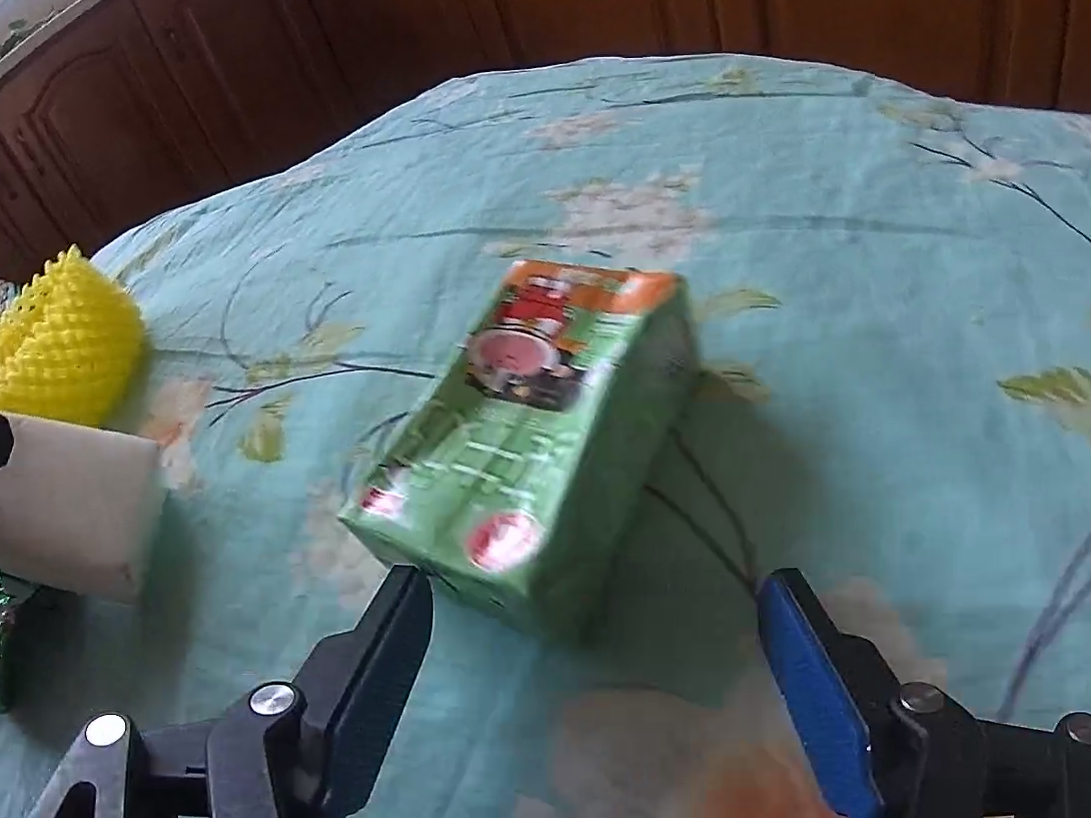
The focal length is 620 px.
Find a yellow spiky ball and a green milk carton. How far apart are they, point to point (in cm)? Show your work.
Yellow spiky ball: pixel (86, 350), depth: about 20.9 cm
Green milk carton: pixel (508, 487), depth: about 11.6 cm
Gap in the image plane: about 21.7 cm
Depth gap = 20.9 - 11.6 = 9.3 cm
Distance = sqrt(gap in the image plane^2 + depth gap^2) = sqrt(21.7^2 + 9.3^2) = 23.6 cm
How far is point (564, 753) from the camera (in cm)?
11.2
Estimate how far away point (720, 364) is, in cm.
16.4
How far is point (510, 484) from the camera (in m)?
0.116
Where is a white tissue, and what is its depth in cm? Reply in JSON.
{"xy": [69, 514], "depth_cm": 13.7}
